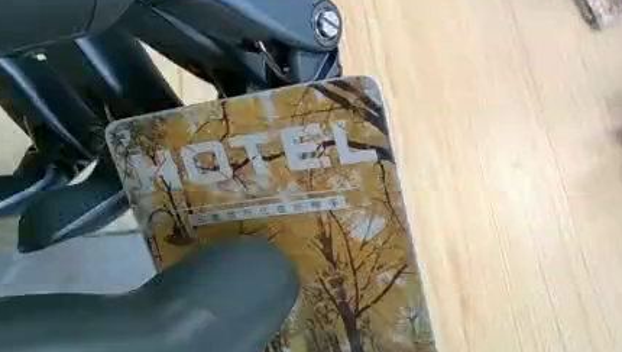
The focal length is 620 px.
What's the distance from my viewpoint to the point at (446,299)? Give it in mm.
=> 296 mm
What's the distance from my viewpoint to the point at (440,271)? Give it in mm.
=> 300 mm
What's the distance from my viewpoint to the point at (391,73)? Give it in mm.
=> 321 mm
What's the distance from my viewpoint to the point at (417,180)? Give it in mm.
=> 309 mm
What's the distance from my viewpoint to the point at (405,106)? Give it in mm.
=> 320 mm
